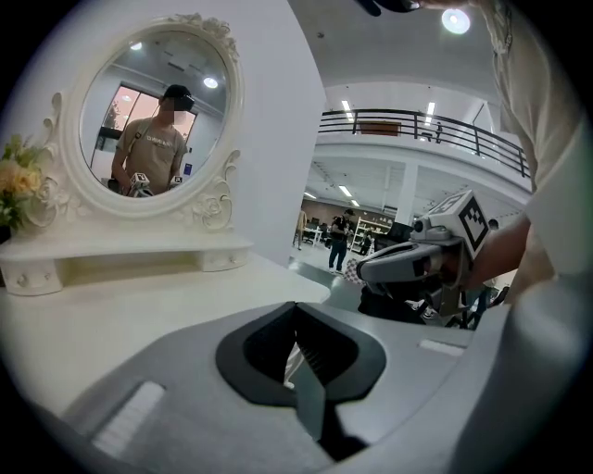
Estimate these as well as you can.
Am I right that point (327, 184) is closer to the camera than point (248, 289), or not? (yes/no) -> No
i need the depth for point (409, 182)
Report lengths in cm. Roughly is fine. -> Estimated at 208 cm.
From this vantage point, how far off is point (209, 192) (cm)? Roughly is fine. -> Somewhere near 43 cm.
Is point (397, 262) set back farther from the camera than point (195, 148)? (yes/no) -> No
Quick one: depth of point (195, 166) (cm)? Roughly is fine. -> It's 37 cm away.
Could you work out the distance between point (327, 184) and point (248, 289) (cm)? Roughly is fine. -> Straight line: 485 cm.
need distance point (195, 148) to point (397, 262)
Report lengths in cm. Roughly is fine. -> 59 cm
